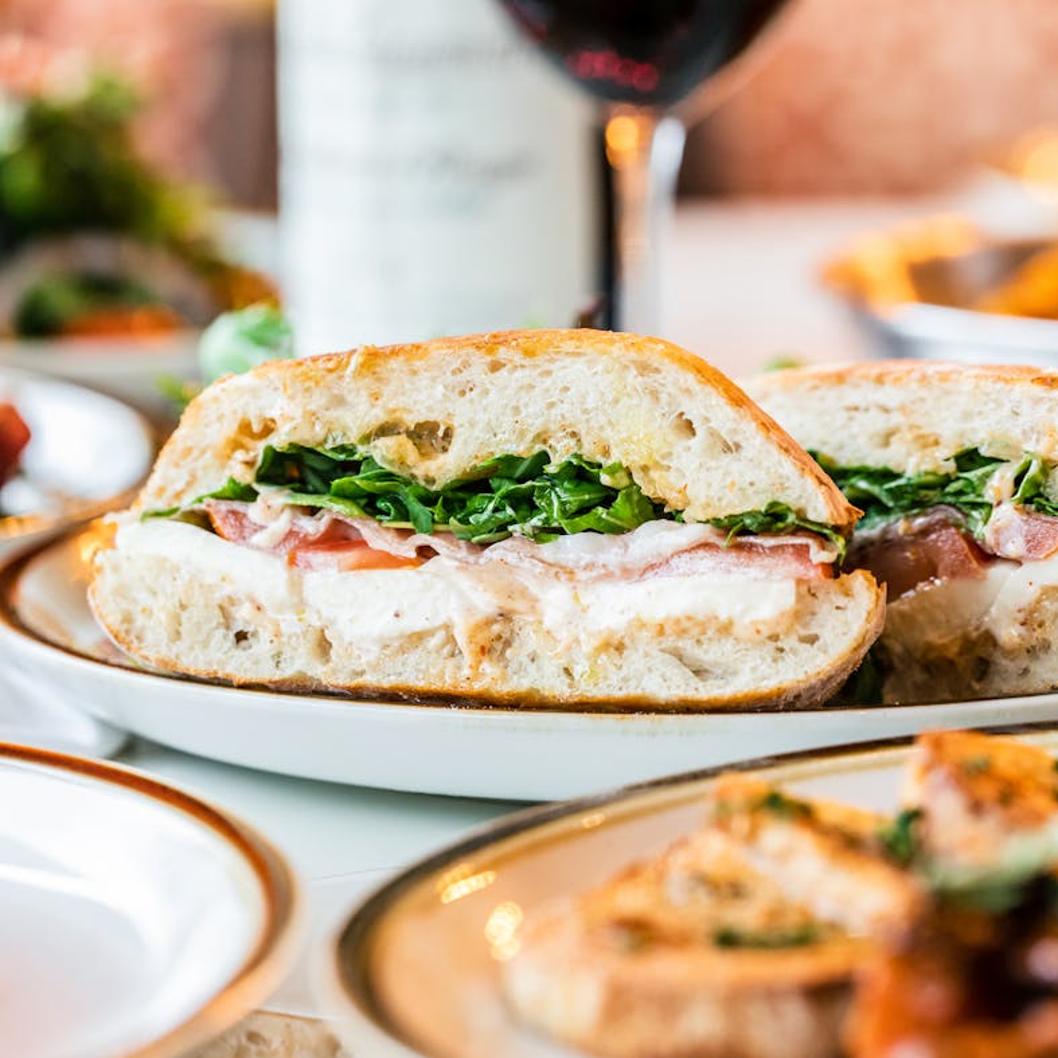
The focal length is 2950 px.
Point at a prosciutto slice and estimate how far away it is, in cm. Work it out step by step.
Position in the image: (522, 553)
Endpoints: (213, 524), (832, 563)
Size in pixels = sqrt((832 - 213)^2 + (563 - 524)^2) = 620 px
True size ≈ 10.1 cm
Depth = focal length * true size / size in pixels = 2950 * 10.1 / 620 = 48.1 cm
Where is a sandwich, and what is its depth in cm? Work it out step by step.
Position in the image: (490, 531)
Endpoints: (116, 518), (877, 589)
Size in pixels = sqrt((877 - 116)^2 + (589 - 518)^2) = 764 px
True size ≈ 12.4 cm
Depth = focal length * true size / size in pixels = 2950 * 12.4 / 764 = 47.9 cm
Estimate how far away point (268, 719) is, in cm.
45.9
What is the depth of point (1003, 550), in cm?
48.0
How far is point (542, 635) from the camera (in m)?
0.473
